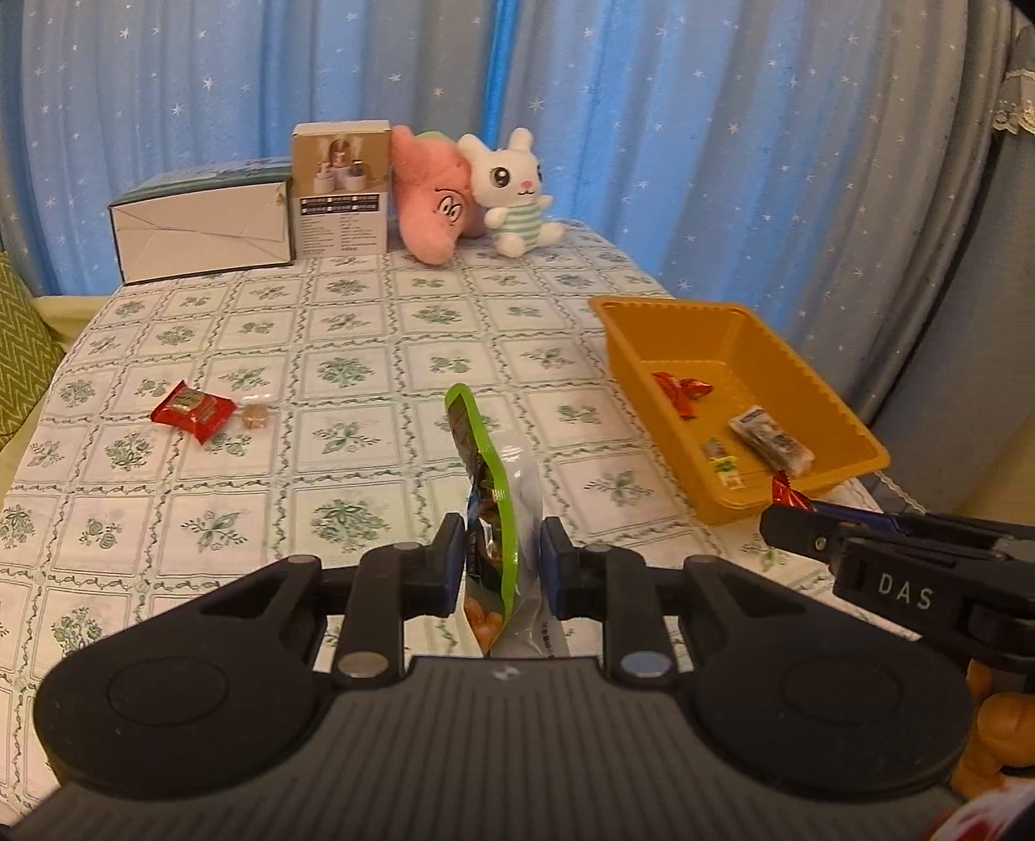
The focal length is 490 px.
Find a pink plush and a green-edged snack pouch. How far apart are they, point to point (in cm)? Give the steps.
Pink plush: at (436, 208), depth ≈ 62.3 cm
Green-edged snack pouch: at (504, 603), depth ≈ 12.7 cm
Gap in the image plane ≈ 34.3 cm
Depth gap = 62.3 - 12.7 = 49.6 cm
Distance = √(gap in the image plane² + depth gap²) = √(34.3² + 49.6²) = 60.3 cm
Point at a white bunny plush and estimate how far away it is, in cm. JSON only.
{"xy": [504, 176], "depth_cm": 60.6}
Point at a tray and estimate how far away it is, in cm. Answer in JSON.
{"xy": [724, 345], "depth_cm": 52.2}
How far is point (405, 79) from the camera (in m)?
0.705
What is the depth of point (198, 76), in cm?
62.8
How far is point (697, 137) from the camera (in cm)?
80.2
